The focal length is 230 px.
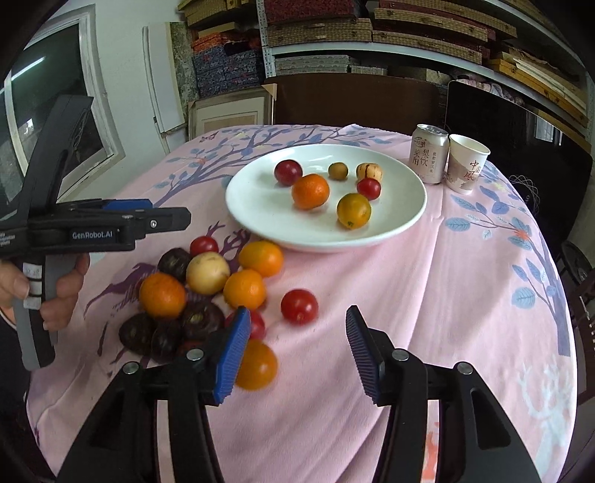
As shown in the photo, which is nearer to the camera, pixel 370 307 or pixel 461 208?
pixel 370 307

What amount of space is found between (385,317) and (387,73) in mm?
1232

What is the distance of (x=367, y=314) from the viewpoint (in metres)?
0.18

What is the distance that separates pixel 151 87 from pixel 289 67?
84.2cm

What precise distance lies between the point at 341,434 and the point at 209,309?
0.14 meters

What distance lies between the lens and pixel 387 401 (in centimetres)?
6.3

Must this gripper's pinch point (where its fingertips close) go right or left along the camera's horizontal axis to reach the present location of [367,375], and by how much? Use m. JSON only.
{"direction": "right", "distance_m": 0.025}

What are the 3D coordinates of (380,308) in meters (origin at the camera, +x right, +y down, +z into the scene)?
(0.069, 0.047, 0.183)

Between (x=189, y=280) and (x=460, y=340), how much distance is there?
9.64 inches

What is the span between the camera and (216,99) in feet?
3.60

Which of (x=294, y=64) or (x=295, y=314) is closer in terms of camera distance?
(x=295, y=314)

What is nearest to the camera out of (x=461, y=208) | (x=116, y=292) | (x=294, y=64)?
(x=116, y=292)

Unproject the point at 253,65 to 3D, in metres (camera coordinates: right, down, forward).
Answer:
(-0.270, -1.100, 0.987)

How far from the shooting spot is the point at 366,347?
82 millimetres

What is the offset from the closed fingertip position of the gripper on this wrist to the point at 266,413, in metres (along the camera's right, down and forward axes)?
(-0.024, 0.076, 0.002)

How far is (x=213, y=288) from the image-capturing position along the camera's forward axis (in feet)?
0.65

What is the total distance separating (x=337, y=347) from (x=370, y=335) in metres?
0.09

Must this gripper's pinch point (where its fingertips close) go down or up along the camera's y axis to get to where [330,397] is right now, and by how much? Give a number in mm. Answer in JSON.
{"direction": "down", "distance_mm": 64}

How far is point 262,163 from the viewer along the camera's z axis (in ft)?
1.12

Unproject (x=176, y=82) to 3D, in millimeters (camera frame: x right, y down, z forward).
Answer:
(-804, -1116, 1020)

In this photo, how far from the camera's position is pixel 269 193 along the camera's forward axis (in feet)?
1.03

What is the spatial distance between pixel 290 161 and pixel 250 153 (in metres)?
0.20

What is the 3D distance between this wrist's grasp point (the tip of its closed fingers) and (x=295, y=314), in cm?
4.0

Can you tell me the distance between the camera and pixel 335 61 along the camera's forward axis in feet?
2.72

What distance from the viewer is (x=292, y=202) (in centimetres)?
29.4

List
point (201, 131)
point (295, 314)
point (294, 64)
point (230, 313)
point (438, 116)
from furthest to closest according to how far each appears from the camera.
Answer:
point (201, 131), point (294, 64), point (438, 116), point (230, 313), point (295, 314)
